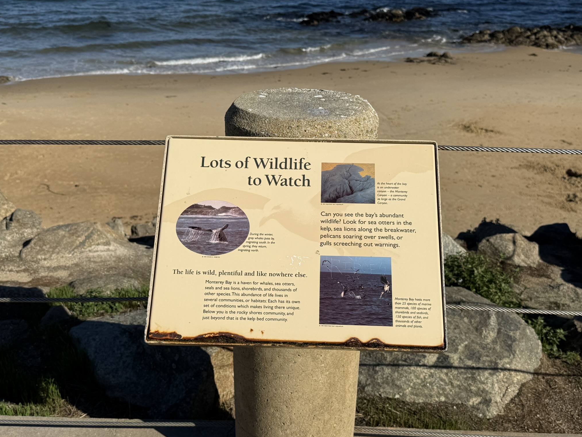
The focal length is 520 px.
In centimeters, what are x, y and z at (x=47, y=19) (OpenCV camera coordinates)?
(-1005, -820, 2144)

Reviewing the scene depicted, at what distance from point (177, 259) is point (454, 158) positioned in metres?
7.95

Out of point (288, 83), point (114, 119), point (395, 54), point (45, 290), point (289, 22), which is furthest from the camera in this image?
point (289, 22)

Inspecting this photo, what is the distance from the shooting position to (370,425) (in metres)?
3.02

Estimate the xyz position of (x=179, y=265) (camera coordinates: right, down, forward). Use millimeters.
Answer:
(-433, 185, 2024)

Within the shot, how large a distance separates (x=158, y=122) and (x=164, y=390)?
28.0 feet

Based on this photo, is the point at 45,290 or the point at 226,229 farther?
the point at 45,290

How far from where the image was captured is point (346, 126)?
2.31m

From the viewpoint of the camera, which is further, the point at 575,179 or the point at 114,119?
the point at 114,119

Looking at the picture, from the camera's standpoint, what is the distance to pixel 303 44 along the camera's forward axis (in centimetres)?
2078

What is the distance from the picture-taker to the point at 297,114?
231cm

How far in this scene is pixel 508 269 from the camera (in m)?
5.00

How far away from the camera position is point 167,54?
18344 mm

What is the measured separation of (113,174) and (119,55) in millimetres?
10943

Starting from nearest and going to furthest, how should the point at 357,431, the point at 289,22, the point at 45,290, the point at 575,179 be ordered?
the point at 357,431
the point at 45,290
the point at 575,179
the point at 289,22

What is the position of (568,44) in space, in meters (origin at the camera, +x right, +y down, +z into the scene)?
(11.09, -6.95, 20.77)

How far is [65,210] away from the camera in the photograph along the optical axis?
7550 mm

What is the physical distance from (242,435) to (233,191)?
118 centimetres

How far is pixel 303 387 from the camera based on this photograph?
223 cm

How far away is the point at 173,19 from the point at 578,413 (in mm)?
23546

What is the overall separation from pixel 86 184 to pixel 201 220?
690 centimetres

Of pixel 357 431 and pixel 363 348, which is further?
pixel 357 431

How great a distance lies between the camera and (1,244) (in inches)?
204
